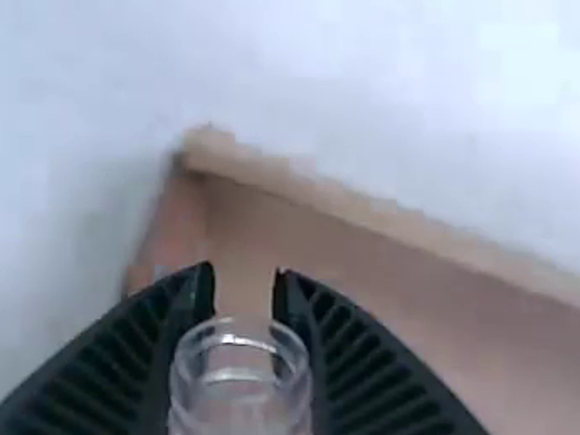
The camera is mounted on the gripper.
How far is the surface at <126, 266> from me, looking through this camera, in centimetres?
20.1cm
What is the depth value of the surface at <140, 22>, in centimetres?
19.7cm
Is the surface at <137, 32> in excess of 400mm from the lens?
no
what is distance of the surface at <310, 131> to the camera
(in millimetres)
195mm
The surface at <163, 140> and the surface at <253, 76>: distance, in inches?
1.1in
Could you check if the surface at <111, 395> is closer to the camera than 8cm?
no
